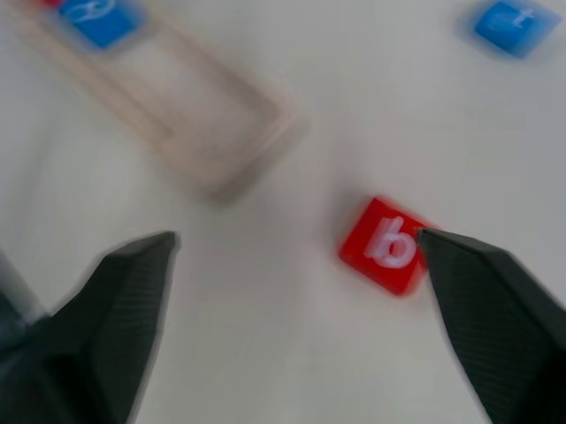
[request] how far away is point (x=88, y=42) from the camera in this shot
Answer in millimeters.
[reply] approx. 195 mm
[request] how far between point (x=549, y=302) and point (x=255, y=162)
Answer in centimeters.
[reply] approx. 12.5 cm
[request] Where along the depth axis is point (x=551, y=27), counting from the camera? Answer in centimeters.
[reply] approx. 19.9 cm
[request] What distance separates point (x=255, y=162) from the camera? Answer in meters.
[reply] approx. 0.165 m
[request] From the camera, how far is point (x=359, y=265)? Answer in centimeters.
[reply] approx. 14.1 cm
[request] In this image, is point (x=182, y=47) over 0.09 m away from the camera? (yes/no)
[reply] yes
